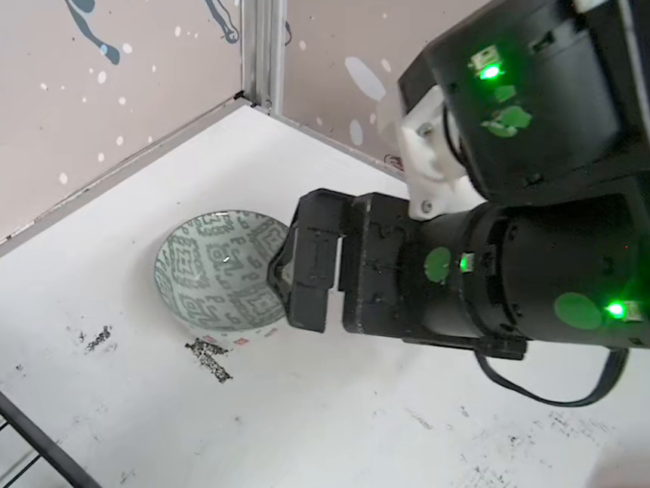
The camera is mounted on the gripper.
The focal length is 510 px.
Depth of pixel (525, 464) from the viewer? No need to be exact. About 36 centimeters.
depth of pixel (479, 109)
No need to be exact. About 18 centimeters.
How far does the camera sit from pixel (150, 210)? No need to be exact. About 49 centimeters.
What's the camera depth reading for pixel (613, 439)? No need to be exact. About 38 centimeters.
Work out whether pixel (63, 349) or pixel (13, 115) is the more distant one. Pixel (13, 115).
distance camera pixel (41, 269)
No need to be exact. About 43 centimeters.
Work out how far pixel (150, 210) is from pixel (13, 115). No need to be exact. About 15 centimeters.
